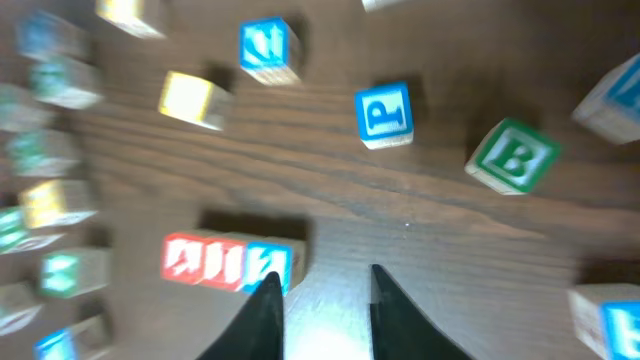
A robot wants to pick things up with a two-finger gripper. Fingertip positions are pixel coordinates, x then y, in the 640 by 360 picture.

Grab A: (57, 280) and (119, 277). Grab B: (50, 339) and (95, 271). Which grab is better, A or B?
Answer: A

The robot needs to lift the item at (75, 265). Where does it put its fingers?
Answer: [[66, 303], [113, 236]]

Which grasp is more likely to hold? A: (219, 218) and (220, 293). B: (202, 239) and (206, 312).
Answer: A

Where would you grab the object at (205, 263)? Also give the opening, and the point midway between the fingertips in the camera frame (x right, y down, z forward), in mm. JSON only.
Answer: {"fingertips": [[239, 295], [244, 220]], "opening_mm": 52, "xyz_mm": [-52, 55, 225]}

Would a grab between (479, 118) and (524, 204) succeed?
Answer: Yes

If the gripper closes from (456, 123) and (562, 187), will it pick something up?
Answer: Yes

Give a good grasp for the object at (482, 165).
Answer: [[459, 135], [547, 187]]

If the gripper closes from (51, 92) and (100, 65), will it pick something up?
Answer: Yes

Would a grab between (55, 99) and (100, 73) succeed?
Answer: Yes

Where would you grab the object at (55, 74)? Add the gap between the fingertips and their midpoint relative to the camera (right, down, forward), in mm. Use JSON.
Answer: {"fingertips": [[65, 122], [94, 50]], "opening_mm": 67, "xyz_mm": [-205, -79, 278]}

